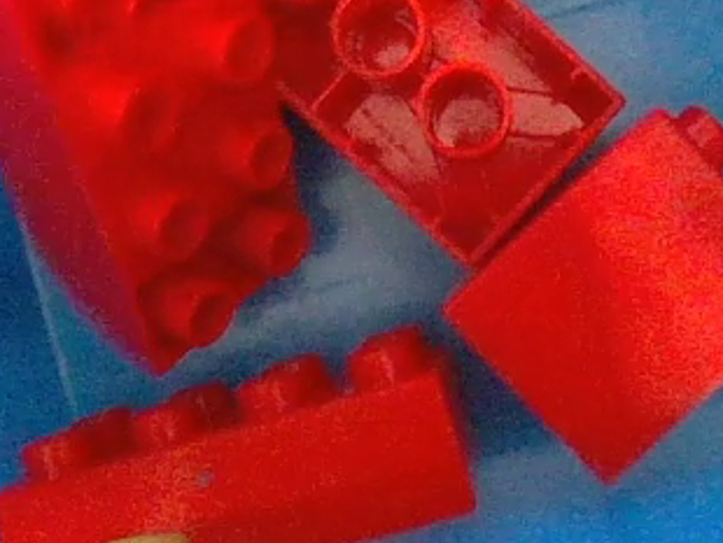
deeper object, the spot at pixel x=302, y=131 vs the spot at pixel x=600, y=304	spot at pixel x=302, y=131
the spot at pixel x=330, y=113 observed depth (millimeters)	128
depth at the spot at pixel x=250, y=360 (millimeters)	154
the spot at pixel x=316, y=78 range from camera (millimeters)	128
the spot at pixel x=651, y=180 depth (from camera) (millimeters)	112
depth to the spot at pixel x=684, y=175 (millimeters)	111
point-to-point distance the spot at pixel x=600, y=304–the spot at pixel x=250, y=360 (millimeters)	63
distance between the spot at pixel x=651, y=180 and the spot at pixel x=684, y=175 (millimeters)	4
